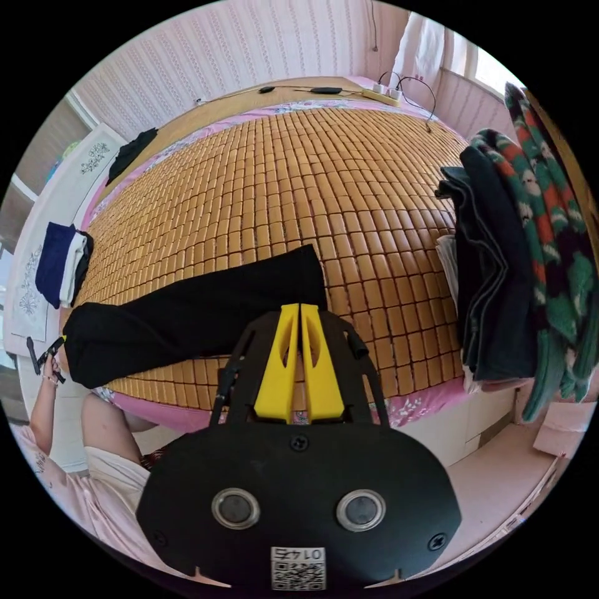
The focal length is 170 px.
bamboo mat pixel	(299, 181)
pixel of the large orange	large orange not visible
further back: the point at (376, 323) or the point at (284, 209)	the point at (284, 209)
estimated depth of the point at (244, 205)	0.289 m
